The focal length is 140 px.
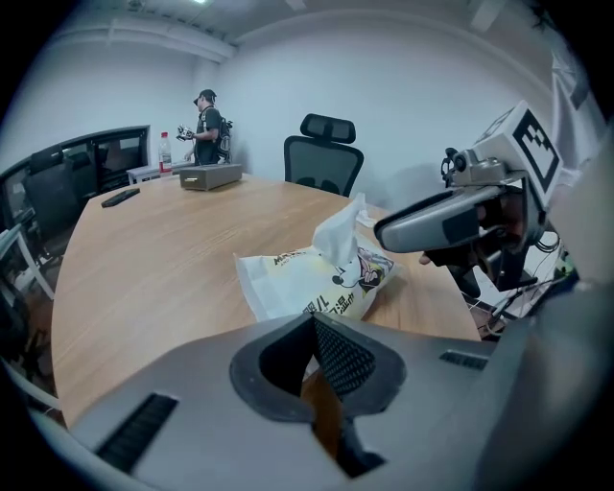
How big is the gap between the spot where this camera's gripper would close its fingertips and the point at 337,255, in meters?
0.056

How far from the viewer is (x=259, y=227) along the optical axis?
0.247 m

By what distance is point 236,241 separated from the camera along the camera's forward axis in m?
0.201

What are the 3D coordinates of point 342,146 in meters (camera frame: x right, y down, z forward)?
(0.222, -0.640, 0.841)

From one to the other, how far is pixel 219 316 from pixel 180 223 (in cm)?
21.4

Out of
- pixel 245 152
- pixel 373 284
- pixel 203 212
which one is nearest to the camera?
pixel 373 284

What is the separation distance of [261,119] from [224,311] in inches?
77.51

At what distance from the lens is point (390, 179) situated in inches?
44.38

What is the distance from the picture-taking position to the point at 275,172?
5.071 feet

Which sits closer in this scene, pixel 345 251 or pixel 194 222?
pixel 345 251

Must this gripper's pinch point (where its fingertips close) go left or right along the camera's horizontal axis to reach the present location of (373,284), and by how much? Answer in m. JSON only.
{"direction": "right", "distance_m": 0.057}

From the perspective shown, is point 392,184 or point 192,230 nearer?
point 192,230

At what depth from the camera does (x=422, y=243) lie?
9.4 cm

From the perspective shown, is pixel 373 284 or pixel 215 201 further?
pixel 215 201

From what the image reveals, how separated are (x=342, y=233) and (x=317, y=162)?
0.896m

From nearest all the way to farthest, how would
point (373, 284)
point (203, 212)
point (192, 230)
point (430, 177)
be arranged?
1. point (373, 284)
2. point (192, 230)
3. point (203, 212)
4. point (430, 177)

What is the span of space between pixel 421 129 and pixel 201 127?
1.979m

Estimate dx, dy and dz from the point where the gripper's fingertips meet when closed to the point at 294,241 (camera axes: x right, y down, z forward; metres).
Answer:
(-0.032, -0.056, 0.118)

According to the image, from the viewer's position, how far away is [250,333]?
0.245 ft

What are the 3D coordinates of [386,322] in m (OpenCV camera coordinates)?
(0.076, 0.079, 0.123)

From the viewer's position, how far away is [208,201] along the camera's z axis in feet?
1.040

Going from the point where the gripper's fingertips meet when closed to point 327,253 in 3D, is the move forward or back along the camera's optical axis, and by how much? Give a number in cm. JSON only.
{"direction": "forward", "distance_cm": 3.4}

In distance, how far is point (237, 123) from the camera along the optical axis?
143.3 centimetres

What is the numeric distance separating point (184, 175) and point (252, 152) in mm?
1514

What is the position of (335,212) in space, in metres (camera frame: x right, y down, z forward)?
(0.071, -0.084, 0.391)

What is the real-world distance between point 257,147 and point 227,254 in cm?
183.1

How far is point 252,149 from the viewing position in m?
1.523
